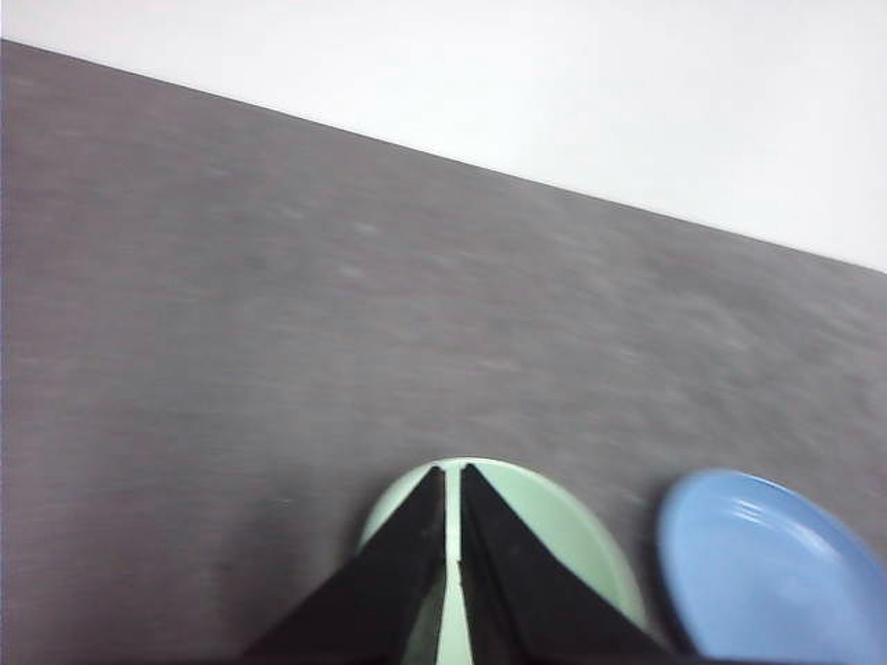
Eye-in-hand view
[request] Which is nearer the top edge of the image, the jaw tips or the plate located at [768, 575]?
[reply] the jaw tips
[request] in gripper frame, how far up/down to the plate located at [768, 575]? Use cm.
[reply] 23.1 centimetres down
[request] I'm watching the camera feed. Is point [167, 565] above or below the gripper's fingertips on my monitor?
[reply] below
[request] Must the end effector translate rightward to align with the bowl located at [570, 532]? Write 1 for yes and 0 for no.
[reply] 1
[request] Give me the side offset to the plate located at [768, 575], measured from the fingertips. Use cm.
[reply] 21.0 centimetres to the right
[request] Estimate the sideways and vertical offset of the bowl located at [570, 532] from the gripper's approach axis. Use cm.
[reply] 6.2 centimetres to the right / 14.9 centimetres down
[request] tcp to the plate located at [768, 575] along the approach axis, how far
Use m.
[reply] about 0.237 metres
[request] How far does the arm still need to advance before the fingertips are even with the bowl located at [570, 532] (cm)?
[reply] about 17.6 centimetres
